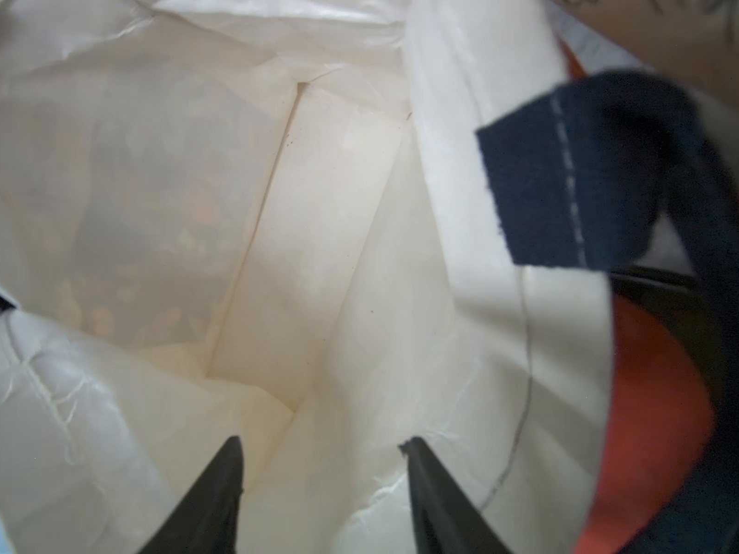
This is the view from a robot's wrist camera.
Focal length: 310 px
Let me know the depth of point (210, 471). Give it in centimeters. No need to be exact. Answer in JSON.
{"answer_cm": 7}
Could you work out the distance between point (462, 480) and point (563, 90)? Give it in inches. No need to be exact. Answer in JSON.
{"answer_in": 5}
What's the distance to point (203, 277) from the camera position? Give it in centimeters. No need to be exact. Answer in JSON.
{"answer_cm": 29}
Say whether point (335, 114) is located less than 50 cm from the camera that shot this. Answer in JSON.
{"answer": true}
